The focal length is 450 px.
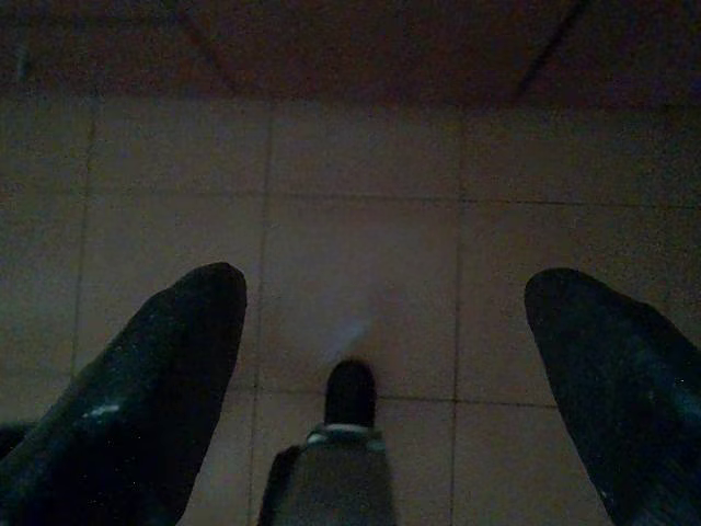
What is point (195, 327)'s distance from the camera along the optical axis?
0.233 feet

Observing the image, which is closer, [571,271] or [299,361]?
[571,271]

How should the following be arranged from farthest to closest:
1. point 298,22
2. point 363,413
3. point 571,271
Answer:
1. point 363,413
2. point 298,22
3. point 571,271

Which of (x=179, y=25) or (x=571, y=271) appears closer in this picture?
(x=571, y=271)

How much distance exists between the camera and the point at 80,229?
2.251ft

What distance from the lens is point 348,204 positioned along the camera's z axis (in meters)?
0.669

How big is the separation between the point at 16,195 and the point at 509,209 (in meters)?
0.758

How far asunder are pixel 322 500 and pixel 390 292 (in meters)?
0.457

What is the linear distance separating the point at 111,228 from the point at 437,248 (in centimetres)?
50.0

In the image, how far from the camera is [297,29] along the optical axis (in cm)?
44.3

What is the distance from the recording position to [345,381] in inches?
25.46

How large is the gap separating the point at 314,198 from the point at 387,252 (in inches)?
5.35

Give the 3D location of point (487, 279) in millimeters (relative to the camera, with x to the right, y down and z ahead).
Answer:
(202, 32, 650)

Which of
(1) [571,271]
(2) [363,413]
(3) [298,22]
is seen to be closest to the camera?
(1) [571,271]

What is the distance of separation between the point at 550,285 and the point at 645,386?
0.032 meters

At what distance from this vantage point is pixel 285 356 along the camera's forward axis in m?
0.661

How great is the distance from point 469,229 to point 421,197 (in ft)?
0.279

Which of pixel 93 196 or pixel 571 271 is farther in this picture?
pixel 93 196

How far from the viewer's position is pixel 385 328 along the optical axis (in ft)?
2.144

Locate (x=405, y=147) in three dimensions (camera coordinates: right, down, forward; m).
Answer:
(0.083, -0.166, 0.662)

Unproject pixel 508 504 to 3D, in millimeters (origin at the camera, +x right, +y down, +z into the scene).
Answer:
(228, 353, 633)

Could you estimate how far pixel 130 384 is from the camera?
0.058 metres

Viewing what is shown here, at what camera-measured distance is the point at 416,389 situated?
64.7 cm
